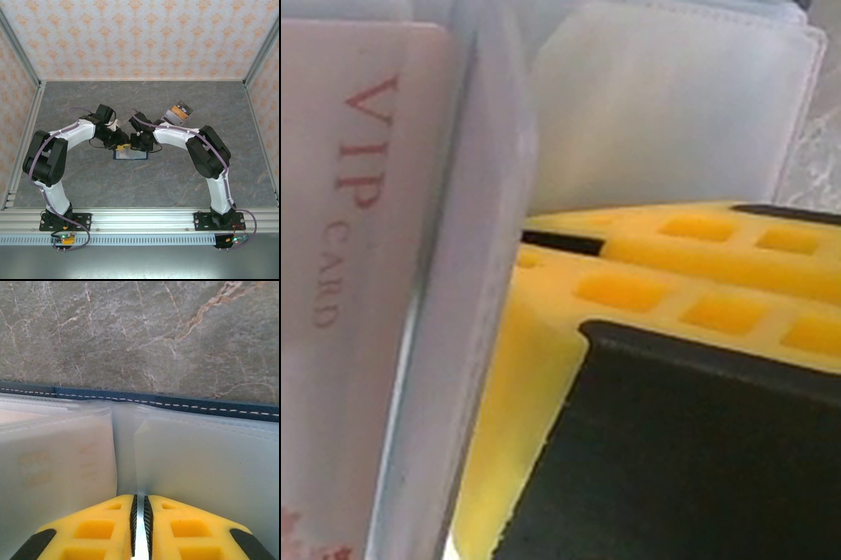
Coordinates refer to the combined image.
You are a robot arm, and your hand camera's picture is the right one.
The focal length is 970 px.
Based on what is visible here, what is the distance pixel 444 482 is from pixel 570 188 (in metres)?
0.050

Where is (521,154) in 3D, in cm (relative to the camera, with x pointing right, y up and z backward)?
(-0.5, 1.4, -10.8)

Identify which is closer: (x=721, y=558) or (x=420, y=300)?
(x=721, y=558)

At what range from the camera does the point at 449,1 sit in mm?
113

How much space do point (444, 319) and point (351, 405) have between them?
2.2cm

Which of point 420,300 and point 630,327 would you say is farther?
point 420,300

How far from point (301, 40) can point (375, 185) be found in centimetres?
2.1

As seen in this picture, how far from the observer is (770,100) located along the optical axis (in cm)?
16.4

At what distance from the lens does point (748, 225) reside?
0.140 meters

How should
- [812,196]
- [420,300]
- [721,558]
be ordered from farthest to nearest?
1. [812,196]
2. [420,300]
3. [721,558]

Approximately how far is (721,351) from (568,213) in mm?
49

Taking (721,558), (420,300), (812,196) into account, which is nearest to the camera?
(721,558)

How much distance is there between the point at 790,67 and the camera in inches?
6.44

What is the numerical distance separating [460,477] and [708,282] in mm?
37

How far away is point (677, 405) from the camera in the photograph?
0.313 ft

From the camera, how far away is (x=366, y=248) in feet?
0.389

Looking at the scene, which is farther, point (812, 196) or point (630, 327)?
point (812, 196)

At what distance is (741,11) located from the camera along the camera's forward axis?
0.497 ft

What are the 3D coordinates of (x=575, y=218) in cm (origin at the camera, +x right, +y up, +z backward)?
(0.2, 0.9, -13.9)

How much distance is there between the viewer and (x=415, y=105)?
114 mm

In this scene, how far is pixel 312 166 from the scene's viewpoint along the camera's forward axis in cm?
10.8

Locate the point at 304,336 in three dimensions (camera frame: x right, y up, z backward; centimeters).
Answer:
(-3.2, -0.7, -11.8)
